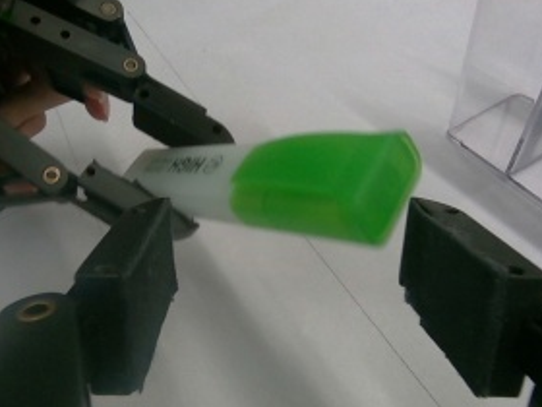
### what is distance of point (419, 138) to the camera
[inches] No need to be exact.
10in

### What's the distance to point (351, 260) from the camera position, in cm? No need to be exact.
20cm

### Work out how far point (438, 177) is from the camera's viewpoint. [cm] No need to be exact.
23cm

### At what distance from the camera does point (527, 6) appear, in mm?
167mm

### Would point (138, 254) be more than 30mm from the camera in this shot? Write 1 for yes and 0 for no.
1

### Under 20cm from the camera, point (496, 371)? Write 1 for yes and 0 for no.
1

